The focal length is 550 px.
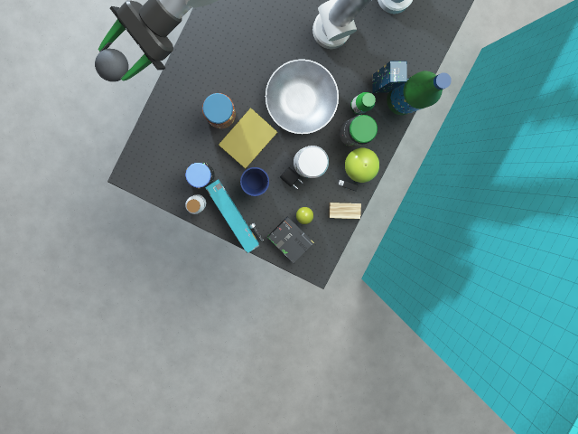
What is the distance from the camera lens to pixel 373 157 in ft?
4.304

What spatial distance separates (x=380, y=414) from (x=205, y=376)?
0.765m

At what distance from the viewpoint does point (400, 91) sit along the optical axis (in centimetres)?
124.5

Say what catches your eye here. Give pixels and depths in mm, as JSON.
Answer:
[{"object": "cup", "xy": [255, 181], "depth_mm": 1363}, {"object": "plug", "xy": [290, 177], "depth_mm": 1354}, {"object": "jar", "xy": [200, 174], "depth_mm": 1252}]

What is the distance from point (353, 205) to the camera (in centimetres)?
136.6

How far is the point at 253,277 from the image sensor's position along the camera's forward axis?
7.480 ft

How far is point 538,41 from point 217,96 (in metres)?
1.102

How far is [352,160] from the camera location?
1.312 metres

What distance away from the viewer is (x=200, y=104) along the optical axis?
134.2 centimetres

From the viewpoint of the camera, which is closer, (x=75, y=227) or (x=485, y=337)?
(x=485, y=337)

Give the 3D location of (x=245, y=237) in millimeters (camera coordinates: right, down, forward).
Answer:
(-105, 49, 1331)

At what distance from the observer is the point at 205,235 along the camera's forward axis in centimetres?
225.2

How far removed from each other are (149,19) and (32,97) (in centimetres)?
148.0

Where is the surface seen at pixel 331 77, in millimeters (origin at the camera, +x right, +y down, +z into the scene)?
(102, -331, 1314)

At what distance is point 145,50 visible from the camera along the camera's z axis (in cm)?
92.5

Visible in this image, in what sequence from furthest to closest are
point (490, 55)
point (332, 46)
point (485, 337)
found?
point (490, 55) → point (332, 46) → point (485, 337)

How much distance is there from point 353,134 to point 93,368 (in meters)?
1.620

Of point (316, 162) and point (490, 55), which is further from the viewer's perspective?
point (490, 55)
